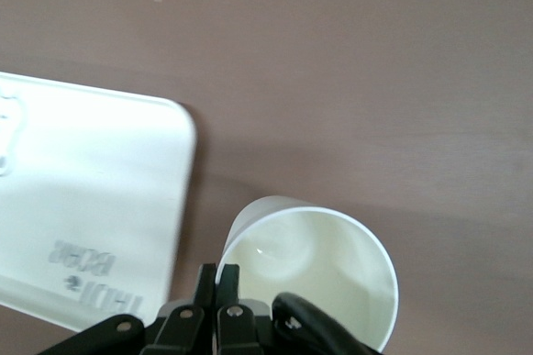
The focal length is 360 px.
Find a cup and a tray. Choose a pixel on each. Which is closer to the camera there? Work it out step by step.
Cup: pixel (299, 248), depth ≈ 23.3 cm
Tray: pixel (67, 175), depth ≈ 33.6 cm
Depths: 23.3 < 33.6
Closer to the camera: cup
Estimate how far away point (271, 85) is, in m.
0.294
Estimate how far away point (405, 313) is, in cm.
26.6
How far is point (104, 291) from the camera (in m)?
0.320
